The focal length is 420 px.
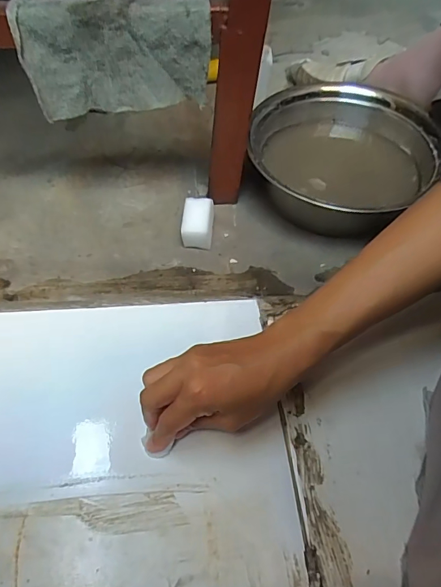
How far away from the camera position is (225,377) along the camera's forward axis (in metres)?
0.313

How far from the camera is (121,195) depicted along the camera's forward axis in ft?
1.774

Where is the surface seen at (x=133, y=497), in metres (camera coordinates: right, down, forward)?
(-0.072, 0.168, 0.333)

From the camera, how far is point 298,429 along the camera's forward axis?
37.8 centimetres

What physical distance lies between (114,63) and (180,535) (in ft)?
1.344

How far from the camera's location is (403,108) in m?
0.551

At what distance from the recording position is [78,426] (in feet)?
1.212

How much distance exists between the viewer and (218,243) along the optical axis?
505 mm

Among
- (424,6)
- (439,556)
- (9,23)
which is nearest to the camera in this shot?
(439,556)

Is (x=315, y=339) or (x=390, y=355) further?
(x=390, y=355)

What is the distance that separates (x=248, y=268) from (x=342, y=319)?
175mm

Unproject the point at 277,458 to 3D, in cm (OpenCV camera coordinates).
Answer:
(4.8, 14.4, 36.1)

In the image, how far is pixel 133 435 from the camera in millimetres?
363

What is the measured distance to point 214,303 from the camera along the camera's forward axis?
1.499 ft

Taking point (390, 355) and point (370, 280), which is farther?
point (390, 355)

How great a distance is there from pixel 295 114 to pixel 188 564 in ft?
1.713

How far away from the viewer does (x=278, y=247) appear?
1.682 feet

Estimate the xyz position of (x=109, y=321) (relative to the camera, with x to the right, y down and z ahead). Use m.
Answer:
(-0.118, 0.031, 0.438)

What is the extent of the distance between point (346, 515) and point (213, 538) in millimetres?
108

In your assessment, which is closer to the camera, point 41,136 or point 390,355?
point 390,355

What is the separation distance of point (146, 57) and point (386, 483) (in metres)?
0.426

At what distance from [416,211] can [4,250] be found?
424 mm

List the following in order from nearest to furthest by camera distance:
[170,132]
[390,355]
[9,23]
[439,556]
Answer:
[439,556]
[9,23]
[390,355]
[170,132]
